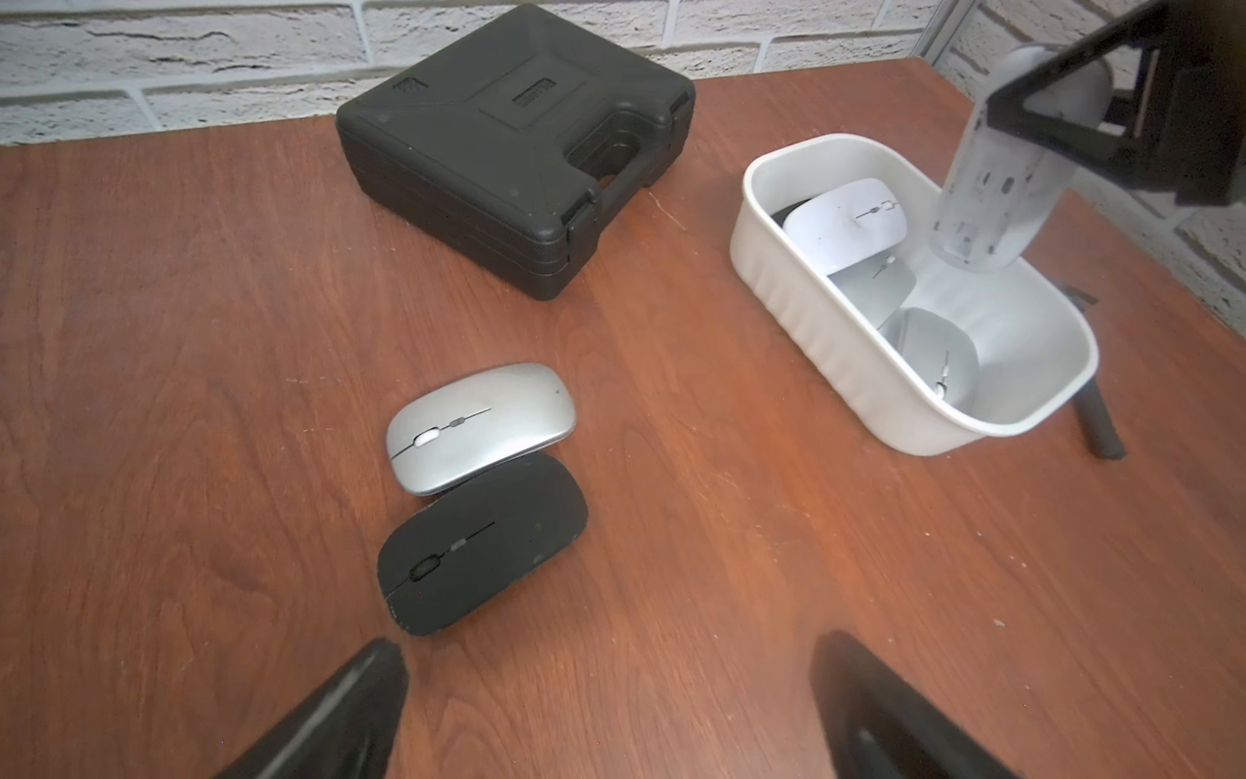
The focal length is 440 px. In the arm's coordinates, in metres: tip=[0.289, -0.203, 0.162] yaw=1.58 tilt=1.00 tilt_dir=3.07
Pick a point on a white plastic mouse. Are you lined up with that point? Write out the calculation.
White plastic mouse: pixel (850, 222)
Going straight down, the gripper lands at: (578, 662)
Error right in the image ≈ 0.198 m
Error up in the image ≈ 0.276 m
Image right, in the arm's axes = (cos(yaw), sin(yaw)) = (cos(1.58), sin(1.58)) = (-0.009, 1.000)
Image up, in the arm's axes = (-sin(yaw), cos(yaw)) = (-1.000, -0.009)
Move = error right * image right + error up * image up = 0.198 * (-0.009, 1.000) + 0.276 * (-1.000, -0.009) = (-0.278, 0.196) m
Goal = tip + move = (0.289, -0.203) + (-0.278, 0.196) = (0.011, -0.007) m
Distance to move = sqrt((-0.278)^2 + 0.196^2) = 0.340 m
Lined up (within 0.02 m)? 0.340 >= 0.02, so no
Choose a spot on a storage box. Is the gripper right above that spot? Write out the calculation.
Storage box: pixel (508, 141)
Going straight down, the gripper lands at: (578, 662)
Error right in the image ≈ -0.064 m
Error up in the image ≈ 0.298 m
Image right, in the arm's axes = (cos(yaw), sin(yaw)) = (cos(1.58), sin(1.58)) = (-0.009, 1.000)
Image up, in the arm's axes = (-sin(yaw), cos(yaw)) = (-1.000, -0.009)
Move = error right * image right + error up * image up = -0.064 * (-0.009, 1.000) + 0.298 * (-1.000, -0.009) = (-0.297, -0.067) m
Goal = tip + move = (0.289, -0.203) + (-0.297, -0.067) = (-0.008, -0.270) m
Distance to move = sqrt((-0.297)^2 + (-0.067)^2) = 0.304 m
Lined up (within 0.02 m)? 0.304 >= 0.02, so no
